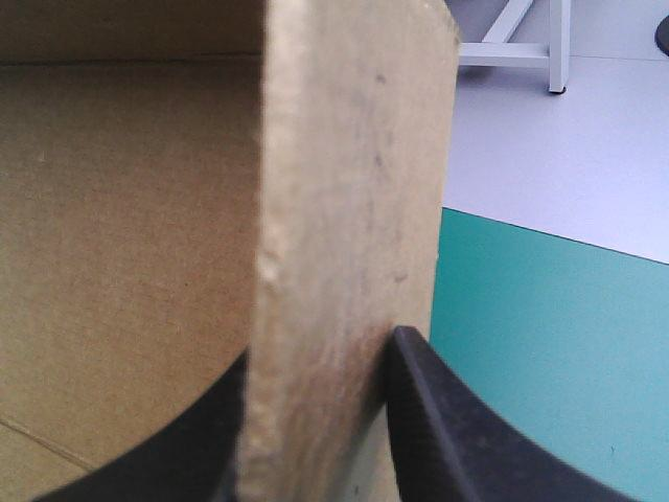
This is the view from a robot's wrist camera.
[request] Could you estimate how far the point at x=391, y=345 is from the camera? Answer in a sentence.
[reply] The z-distance from the camera to the point at x=391, y=345 is 11.3 centimeters.
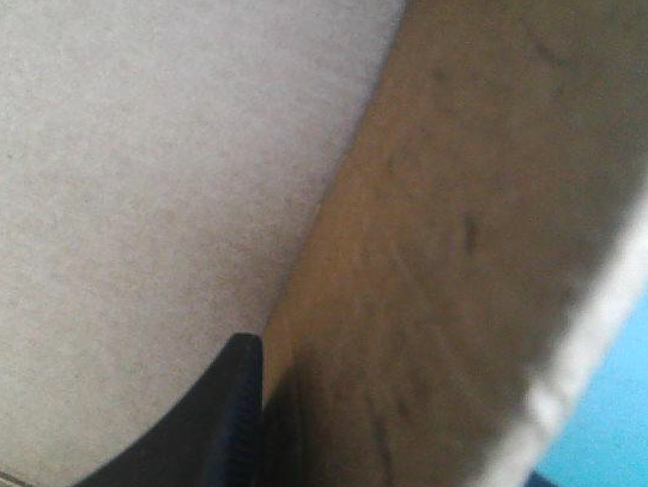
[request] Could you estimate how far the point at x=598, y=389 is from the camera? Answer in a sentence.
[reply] The z-distance from the camera to the point at x=598, y=389 is 15.2 centimeters.
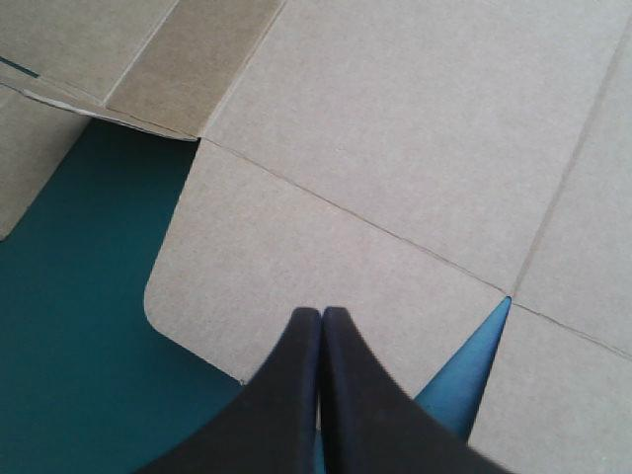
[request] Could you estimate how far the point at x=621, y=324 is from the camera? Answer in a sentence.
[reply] The z-distance from the camera to the point at x=621, y=324 is 22.1 centimeters.
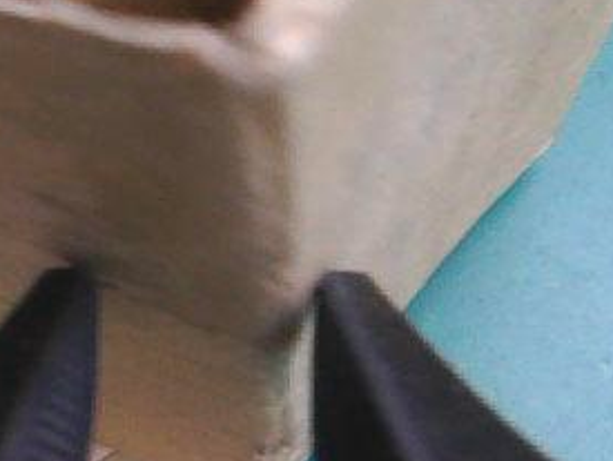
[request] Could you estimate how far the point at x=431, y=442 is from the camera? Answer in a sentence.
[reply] The z-distance from the camera to the point at x=431, y=442 is 8.9 centimeters.
